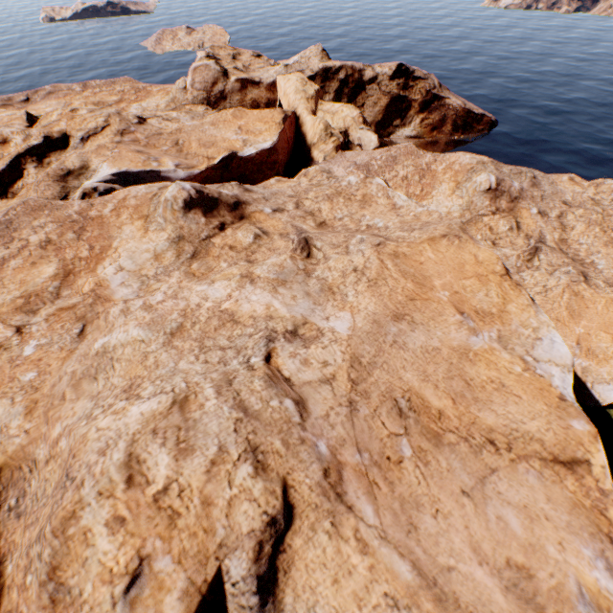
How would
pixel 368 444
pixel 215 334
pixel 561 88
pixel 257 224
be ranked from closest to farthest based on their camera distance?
pixel 368 444
pixel 215 334
pixel 257 224
pixel 561 88

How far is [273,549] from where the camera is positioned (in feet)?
30.0

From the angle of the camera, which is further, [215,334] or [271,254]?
[271,254]

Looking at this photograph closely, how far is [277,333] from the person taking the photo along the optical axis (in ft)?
47.5

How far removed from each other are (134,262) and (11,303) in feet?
21.1

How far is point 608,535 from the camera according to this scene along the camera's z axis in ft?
32.5

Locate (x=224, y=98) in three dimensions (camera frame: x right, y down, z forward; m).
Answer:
(-12.96, -32.96, 48.50)

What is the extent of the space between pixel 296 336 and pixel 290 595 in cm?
900

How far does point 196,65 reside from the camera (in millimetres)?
47375

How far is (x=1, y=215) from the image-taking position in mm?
20328

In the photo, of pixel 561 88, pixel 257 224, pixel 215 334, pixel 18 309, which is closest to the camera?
pixel 215 334

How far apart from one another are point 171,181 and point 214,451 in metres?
25.1

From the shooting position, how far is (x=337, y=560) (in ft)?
29.3

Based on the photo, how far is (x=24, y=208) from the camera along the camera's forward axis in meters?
20.9

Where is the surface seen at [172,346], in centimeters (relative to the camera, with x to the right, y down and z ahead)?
(-628, 187, 1440)

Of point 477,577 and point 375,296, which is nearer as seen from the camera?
point 477,577

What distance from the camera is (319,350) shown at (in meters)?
14.0

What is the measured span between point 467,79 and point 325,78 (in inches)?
1877

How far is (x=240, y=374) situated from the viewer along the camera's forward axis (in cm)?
1255

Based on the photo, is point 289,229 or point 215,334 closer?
point 215,334

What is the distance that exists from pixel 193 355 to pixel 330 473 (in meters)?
7.64

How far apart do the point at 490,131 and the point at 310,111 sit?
3590cm

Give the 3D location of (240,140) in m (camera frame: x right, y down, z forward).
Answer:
(-7.49, -18.98, 35.00)
